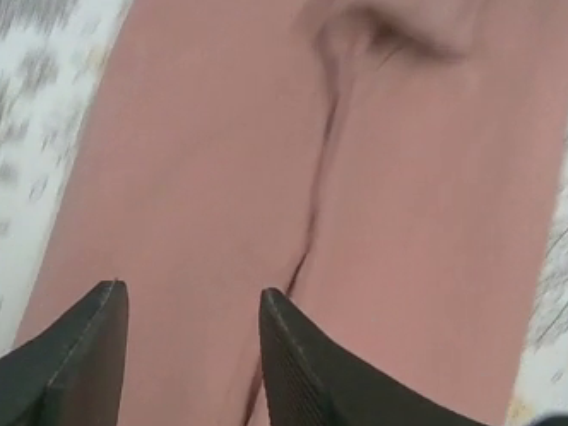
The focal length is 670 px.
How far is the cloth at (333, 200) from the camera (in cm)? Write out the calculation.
Actual span ≈ 20.8 cm
Edge pixels: (84, 138), (542, 253)
Span in the image = √((542 - 84)² + (253 - 138)²) = 472 px
Depth = focal length · actual span / span in the image = 670 · 20.8 / 472 = 29.5 cm
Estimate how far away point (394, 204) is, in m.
0.294
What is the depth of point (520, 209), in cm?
29.8
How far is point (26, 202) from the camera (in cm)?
29.4
